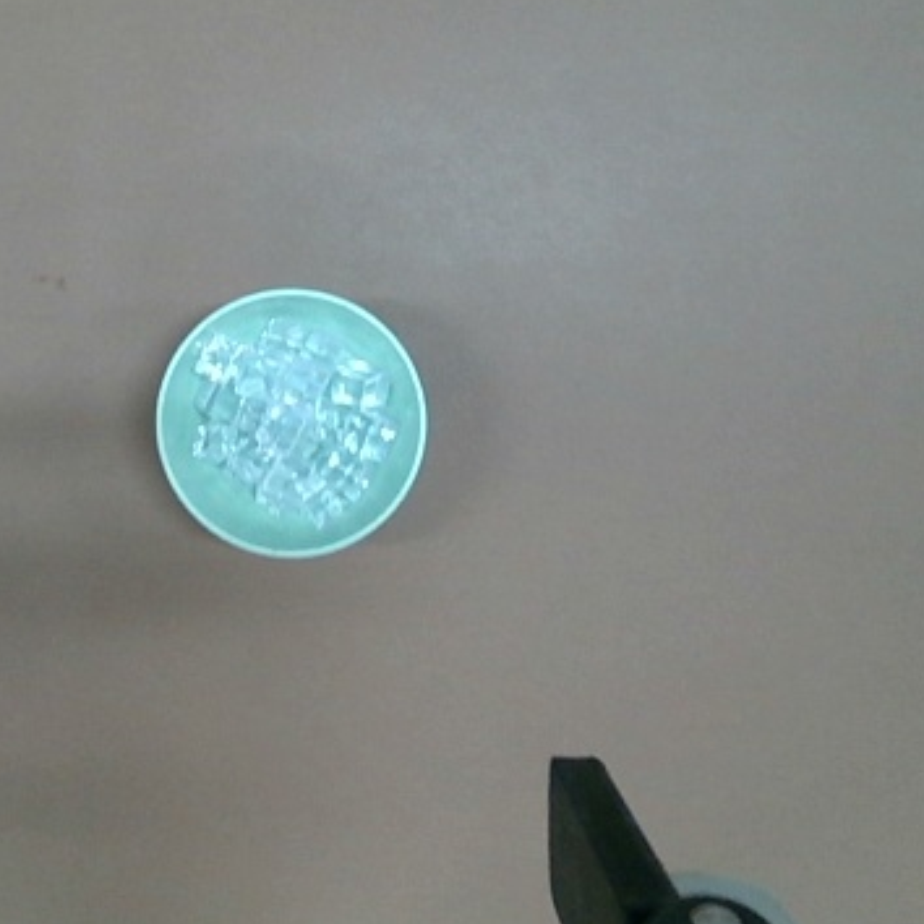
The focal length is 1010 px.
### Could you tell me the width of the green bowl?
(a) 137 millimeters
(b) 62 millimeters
a

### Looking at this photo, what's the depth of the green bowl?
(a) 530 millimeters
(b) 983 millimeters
a

